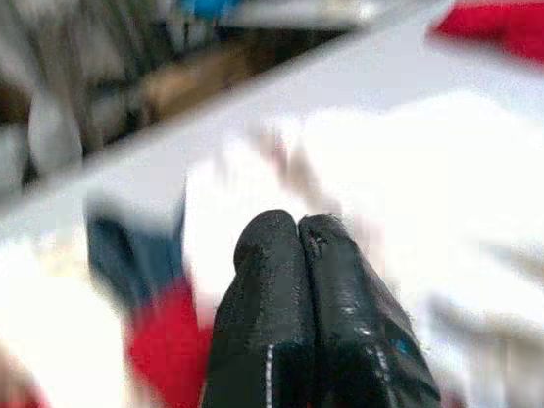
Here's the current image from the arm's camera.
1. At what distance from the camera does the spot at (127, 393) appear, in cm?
21.5 cm
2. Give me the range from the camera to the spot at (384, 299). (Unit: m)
0.064 m
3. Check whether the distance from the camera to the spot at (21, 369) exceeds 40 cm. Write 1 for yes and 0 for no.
0
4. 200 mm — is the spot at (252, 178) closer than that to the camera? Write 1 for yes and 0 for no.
0
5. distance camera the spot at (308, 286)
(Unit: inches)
2.7 in
